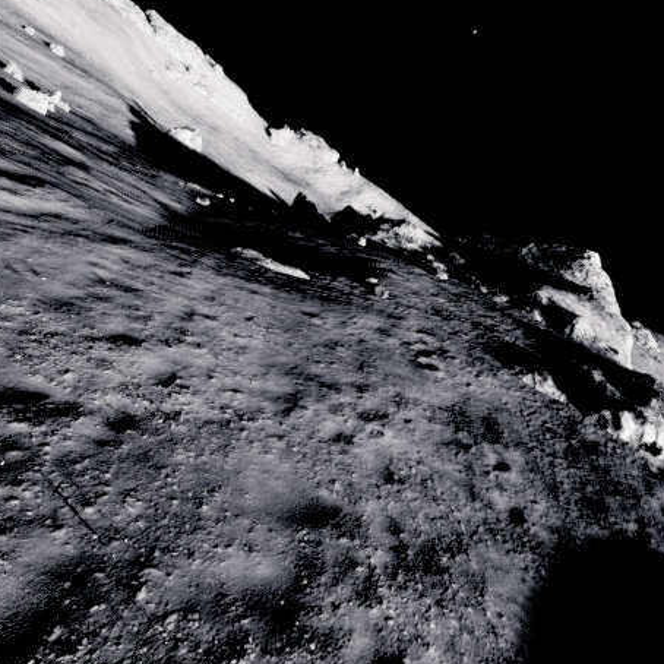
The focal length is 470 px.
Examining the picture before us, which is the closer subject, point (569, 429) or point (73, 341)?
point (73, 341)

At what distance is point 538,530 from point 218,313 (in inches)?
320

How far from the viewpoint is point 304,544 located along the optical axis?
18.7 feet

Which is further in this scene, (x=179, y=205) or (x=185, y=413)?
(x=179, y=205)

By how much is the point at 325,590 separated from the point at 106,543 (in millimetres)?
2403

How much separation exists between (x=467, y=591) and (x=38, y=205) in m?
11.5

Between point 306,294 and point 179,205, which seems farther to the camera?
point 179,205

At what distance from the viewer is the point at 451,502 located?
28.6 ft

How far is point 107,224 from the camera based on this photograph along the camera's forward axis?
11.7 metres

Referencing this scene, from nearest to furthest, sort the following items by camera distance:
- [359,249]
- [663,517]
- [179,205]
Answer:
1. [663,517]
2. [179,205]
3. [359,249]

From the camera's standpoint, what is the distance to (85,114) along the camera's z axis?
1751 inches

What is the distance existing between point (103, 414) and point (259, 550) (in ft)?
8.68

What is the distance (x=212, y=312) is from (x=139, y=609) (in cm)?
711

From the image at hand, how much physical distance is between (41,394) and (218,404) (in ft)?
8.30

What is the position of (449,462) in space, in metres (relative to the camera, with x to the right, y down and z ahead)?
(2.50, 2.79, 10.11)

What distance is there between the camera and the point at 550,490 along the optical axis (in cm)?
1161

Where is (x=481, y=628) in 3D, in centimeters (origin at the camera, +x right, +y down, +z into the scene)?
(192, 381, 611)

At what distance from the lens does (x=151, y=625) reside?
3.94 metres

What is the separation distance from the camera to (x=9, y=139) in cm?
1352

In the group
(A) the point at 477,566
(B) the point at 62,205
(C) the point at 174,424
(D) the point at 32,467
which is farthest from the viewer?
(B) the point at 62,205

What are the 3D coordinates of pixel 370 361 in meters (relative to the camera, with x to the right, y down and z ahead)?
(1.05, 0.82, 12.99)

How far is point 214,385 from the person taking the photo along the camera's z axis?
7.83 metres

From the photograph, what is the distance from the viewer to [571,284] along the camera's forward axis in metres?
40.8
